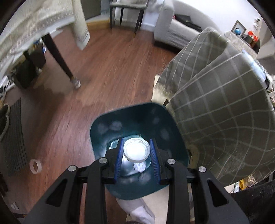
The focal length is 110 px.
### How far is the checked tablecloth at [223, 120] to the open dark teal trash bin at [165, 124] in cm?
19.5 cm

### How far from the camera would you say the white plastic lid at [136, 152] is in cm?
12.0 cm

### distance camera point [180, 98]
In cm, please.
22.1 cm

